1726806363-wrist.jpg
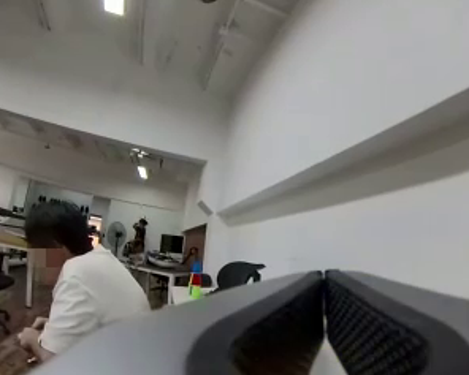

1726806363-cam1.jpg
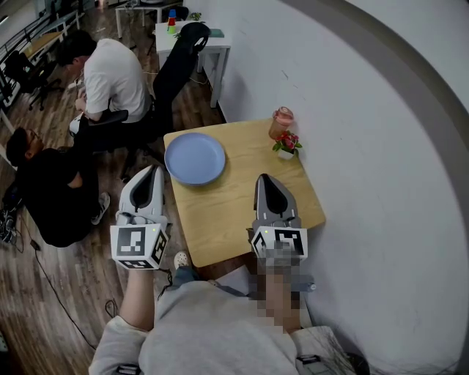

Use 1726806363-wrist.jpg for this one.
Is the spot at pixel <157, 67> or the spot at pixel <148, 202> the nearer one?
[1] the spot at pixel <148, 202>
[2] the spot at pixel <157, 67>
2
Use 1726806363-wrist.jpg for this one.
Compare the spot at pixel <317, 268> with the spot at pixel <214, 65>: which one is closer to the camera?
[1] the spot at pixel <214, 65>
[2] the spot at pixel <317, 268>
2
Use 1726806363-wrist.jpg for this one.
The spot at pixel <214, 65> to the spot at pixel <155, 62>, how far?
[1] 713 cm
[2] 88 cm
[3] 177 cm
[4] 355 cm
2
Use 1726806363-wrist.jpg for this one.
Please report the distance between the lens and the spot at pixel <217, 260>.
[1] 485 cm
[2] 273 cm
2
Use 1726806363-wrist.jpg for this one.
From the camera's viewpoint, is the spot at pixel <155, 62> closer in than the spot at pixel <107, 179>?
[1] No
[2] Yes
2
